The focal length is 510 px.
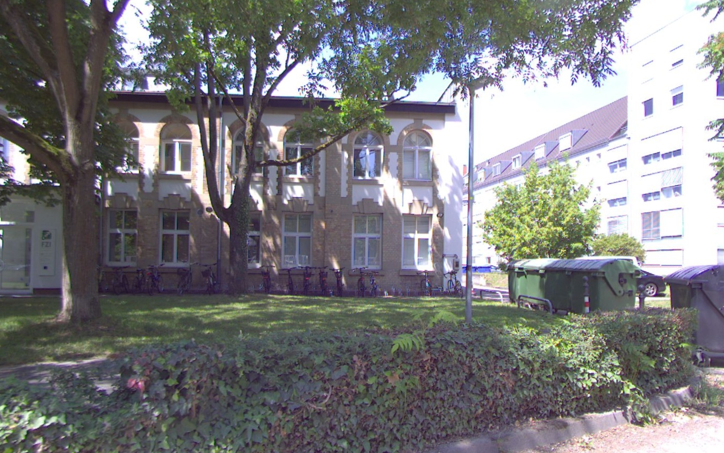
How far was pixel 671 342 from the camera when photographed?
215 inches

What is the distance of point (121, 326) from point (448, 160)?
53.0 feet

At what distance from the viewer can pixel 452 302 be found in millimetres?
13147

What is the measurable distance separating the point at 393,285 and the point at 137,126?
39.8 feet

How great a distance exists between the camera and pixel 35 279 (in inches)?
705

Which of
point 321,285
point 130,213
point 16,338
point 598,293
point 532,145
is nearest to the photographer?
point 16,338

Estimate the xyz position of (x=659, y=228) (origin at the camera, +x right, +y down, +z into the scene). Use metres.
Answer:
(24.13, 0.16, 41.46)

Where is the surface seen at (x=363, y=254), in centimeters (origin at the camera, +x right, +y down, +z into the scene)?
(2, 113, 2137)

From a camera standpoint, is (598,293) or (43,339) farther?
(598,293)

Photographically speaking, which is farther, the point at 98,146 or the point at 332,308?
the point at 98,146

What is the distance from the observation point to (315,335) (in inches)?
305

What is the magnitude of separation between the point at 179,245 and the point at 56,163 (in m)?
18.0

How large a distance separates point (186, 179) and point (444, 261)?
36.6 ft

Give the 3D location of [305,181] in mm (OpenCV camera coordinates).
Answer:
(-2359, -1771, 21110)

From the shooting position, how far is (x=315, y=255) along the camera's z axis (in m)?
20.9

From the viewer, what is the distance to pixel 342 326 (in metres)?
8.63

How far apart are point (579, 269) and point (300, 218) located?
41.9 ft

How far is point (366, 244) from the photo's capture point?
71.5 feet

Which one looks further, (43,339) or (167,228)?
(167,228)

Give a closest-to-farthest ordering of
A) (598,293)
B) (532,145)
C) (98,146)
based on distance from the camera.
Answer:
(598,293)
(98,146)
(532,145)

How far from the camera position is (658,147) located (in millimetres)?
41964

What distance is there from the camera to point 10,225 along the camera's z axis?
19843 mm

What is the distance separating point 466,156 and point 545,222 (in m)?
25.9
